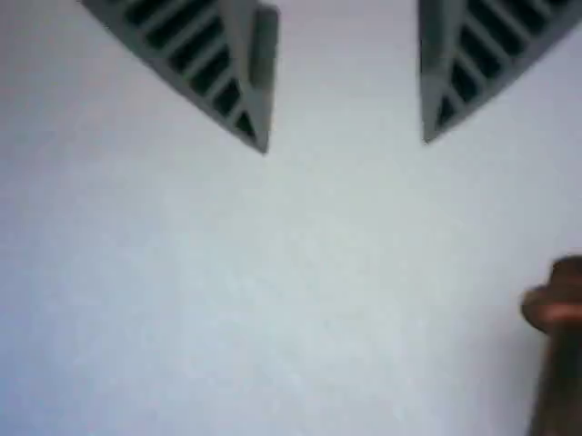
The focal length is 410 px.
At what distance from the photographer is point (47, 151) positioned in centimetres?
17.4

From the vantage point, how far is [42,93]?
6.32 inches

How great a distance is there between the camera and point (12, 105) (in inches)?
6.39

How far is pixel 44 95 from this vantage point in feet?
0.53

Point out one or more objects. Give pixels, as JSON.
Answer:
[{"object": "bolt", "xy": [556, 345]}]
